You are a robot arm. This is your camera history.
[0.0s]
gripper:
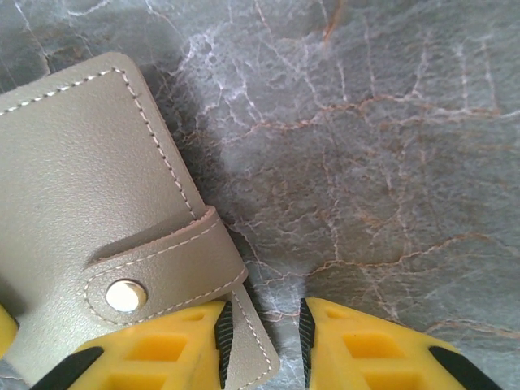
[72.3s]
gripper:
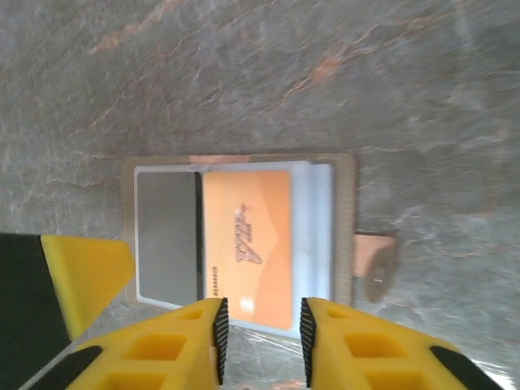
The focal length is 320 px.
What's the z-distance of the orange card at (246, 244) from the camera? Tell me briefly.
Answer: Depth: 17.9 centimetres.
